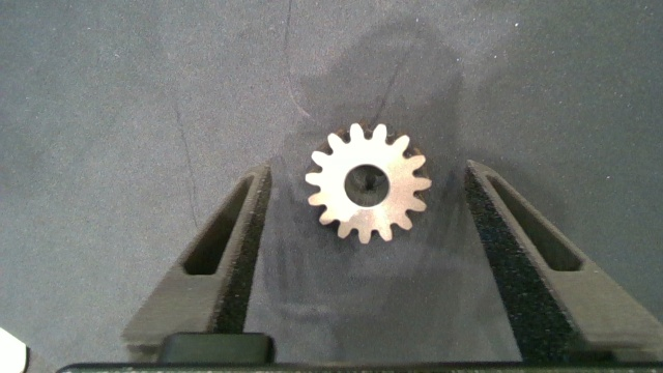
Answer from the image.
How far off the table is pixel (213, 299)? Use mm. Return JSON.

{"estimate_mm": 77}

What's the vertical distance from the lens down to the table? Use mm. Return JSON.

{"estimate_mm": 133}

